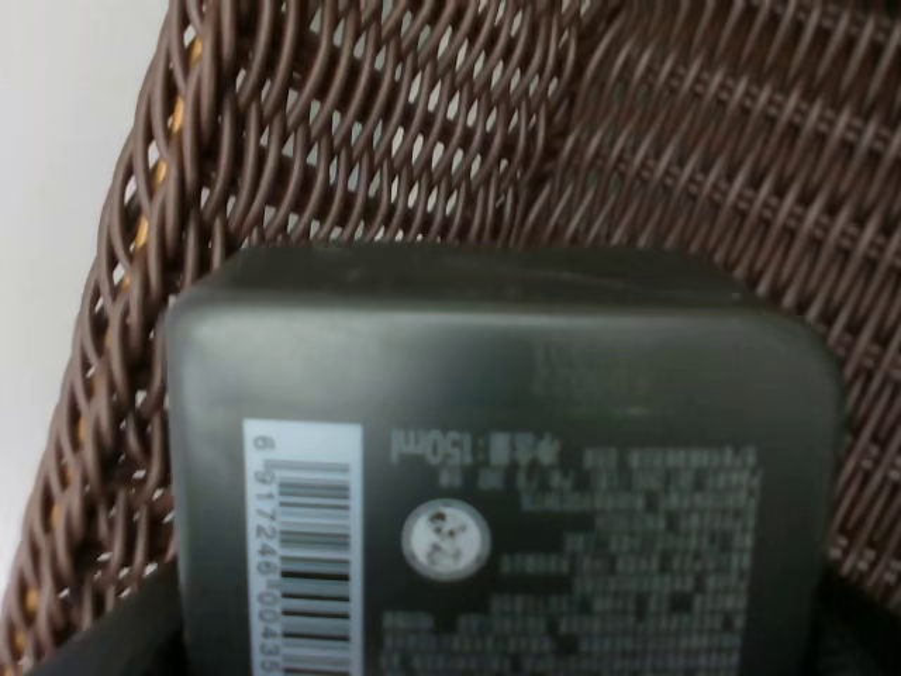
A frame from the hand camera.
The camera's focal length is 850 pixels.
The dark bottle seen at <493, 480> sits 5 cm from the gripper's fingertips.
